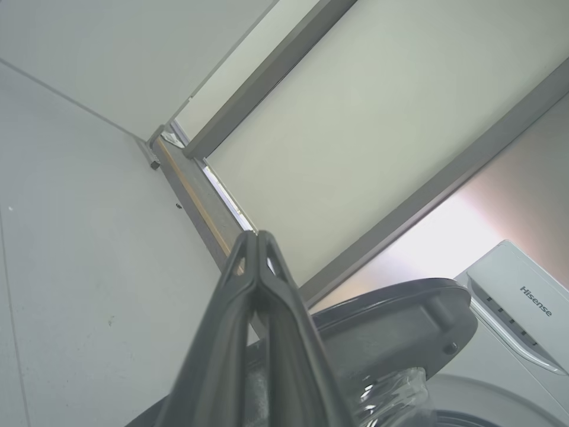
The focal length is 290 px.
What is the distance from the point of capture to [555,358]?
461 millimetres

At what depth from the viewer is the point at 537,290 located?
0.50 m

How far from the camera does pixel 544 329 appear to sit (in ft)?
1.57

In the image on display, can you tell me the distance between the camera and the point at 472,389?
475 millimetres

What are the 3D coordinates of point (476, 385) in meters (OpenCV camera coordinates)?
(0.304, 0.272, 0.480)

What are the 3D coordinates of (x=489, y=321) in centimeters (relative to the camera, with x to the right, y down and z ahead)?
(33.3, 17.5, 49.5)

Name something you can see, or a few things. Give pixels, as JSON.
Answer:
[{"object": "washing machine door", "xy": [389, 320]}, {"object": "pale wall", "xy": [389, 118]}]

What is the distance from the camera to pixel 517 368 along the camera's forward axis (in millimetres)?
470

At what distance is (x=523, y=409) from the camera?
17.95 inches

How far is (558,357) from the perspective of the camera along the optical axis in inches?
18.13

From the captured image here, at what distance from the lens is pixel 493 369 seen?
1.557ft
